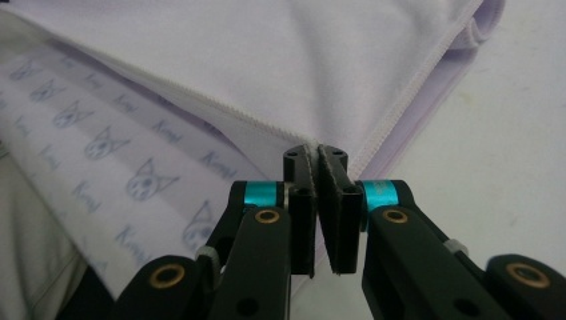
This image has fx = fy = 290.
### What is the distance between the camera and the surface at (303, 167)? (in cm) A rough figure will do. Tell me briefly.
From the viewpoint of this photo, the surface at (303, 167) is 9 centimetres away.

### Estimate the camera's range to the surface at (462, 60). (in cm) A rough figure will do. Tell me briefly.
From the lens, the surface at (462, 60) is about 20 centimetres away.

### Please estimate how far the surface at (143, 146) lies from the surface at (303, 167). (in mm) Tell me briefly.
Straight-line distance, the surface at (143, 146) to the surface at (303, 167): 140 millimetres.

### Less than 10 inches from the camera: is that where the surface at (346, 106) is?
yes

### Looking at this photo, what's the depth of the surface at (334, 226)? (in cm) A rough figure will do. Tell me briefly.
Along the camera's viewing axis, the surface at (334, 226) is 8 centimetres out.

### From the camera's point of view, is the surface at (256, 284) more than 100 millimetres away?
no

